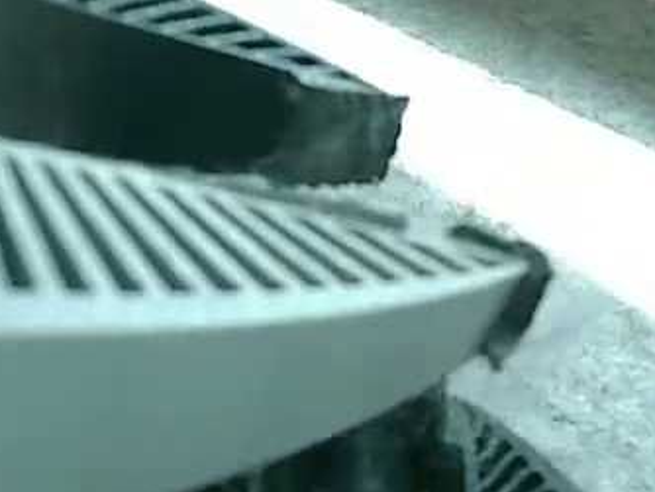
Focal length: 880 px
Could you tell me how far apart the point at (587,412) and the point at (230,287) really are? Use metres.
0.210 m

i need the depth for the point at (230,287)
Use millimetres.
64 mm

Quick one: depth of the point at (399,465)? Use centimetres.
11.1 cm

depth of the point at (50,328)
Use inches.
2.1 in

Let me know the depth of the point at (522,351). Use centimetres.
26.8 cm

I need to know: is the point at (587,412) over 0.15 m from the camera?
Yes

